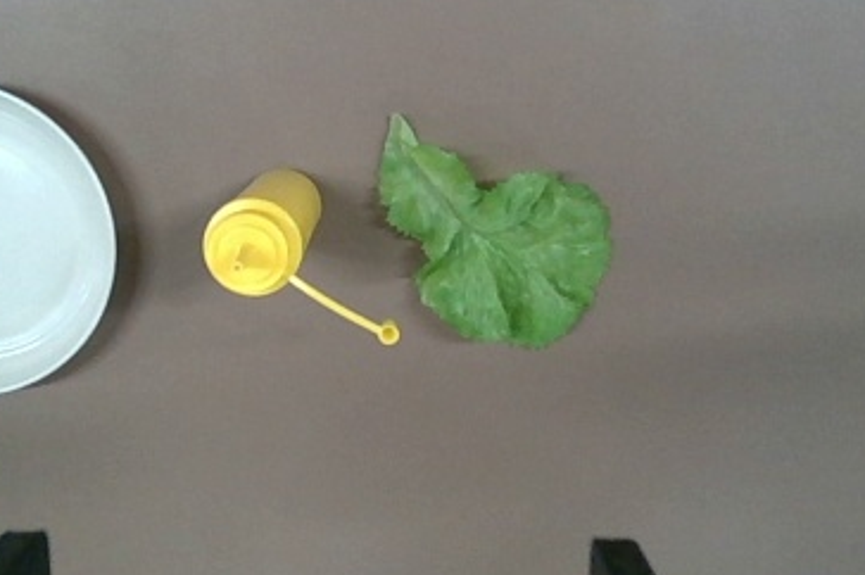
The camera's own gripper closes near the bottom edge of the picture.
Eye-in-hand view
the green lettuce leaf vs the yellow squeeze bottle closer to fingers:
The yellow squeeze bottle.
